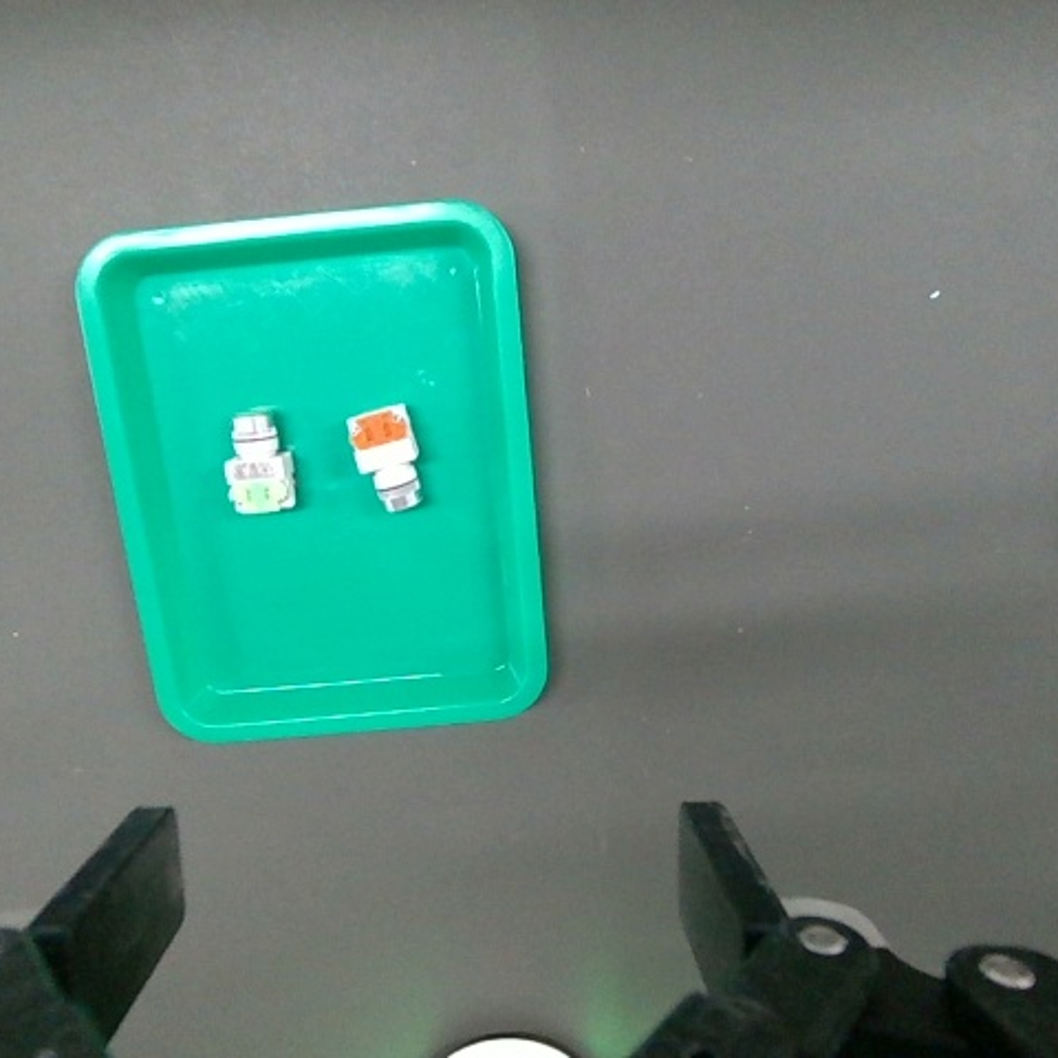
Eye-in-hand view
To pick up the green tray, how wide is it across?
Somewhere near 26.2 cm.
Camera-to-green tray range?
The camera is 58.7 cm from the green tray.
